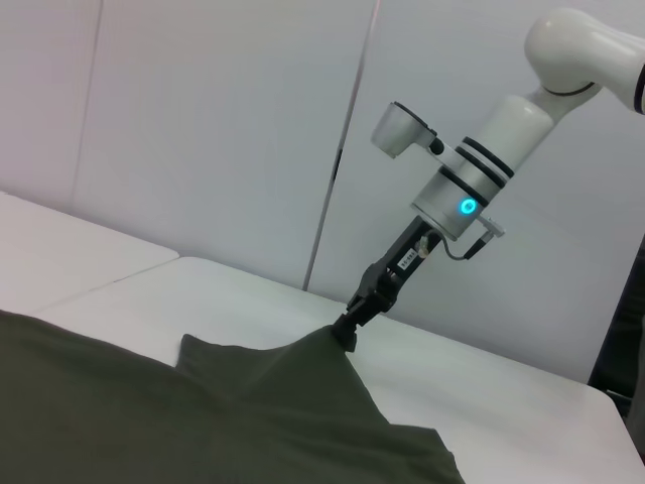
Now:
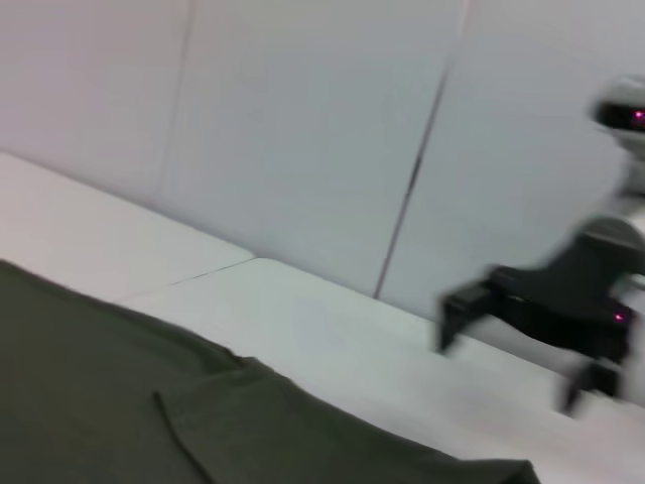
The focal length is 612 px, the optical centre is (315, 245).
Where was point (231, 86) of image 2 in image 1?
[143, 81]
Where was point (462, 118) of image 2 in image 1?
[377, 106]
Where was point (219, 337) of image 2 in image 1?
[140, 342]
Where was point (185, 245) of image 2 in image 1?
[105, 248]
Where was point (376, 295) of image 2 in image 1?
[305, 287]
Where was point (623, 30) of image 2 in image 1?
[525, 14]
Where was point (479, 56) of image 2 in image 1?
[390, 44]
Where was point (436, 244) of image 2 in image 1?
[361, 232]
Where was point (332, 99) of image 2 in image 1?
[248, 91]
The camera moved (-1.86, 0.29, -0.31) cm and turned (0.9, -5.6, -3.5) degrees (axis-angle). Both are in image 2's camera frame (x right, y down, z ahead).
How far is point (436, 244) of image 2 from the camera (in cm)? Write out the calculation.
Same point in image 1: (361, 232)
Lens distortion: small
Without the rotation = (361, 232) rotated by (-0.9, 5.6, 3.5) degrees = (422, 246)
Parallax in x = 422 − 436 = -14 px
Pixels from centre = 422 − 315 = 107 px
Depth = (focal length × move right − pixels from centre × move ahead) ÷ parallax = (612 × (-1.86) − 107 × (-0.31)) ÷ (-14) = (-1138.32 − (-33.17)) ÷ (-14) = -1105.15 ÷ (-14) = 78.9 cm
